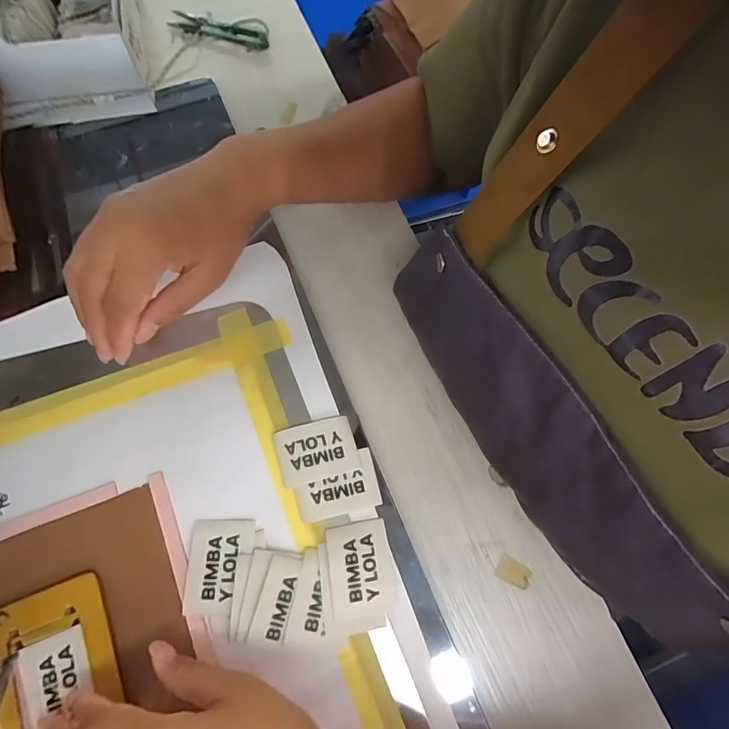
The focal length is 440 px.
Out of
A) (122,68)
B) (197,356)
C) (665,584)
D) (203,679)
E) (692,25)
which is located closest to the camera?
(692,25)

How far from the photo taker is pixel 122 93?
1.379ft

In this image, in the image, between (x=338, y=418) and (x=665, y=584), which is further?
(x=338, y=418)

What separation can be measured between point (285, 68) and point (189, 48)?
0.097 m

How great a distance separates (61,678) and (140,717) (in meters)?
0.086

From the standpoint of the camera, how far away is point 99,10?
0.425 m

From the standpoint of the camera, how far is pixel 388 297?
0.380m

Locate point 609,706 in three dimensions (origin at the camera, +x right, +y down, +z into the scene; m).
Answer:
(0.169, 0.236, 0.304)

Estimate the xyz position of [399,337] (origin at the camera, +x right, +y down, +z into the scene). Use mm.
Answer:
(29, -22, 371)

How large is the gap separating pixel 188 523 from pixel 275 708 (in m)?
0.123

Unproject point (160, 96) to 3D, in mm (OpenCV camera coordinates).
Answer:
(-193, -253, 417)

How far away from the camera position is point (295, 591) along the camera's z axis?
0.936 feet

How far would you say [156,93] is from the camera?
0.417 meters

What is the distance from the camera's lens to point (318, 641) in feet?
0.919

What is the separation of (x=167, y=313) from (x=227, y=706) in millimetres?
227

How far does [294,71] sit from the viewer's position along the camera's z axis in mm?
433

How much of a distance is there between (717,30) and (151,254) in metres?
0.277

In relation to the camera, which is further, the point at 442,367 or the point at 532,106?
the point at 442,367

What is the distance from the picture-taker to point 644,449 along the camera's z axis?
201 millimetres

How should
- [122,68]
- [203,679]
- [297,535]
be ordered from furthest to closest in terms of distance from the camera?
[122,68] > [297,535] > [203,679]

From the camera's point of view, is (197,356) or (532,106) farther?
(197,356)

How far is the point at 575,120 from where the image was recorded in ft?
0.643

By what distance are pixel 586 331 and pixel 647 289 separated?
3.1 cm
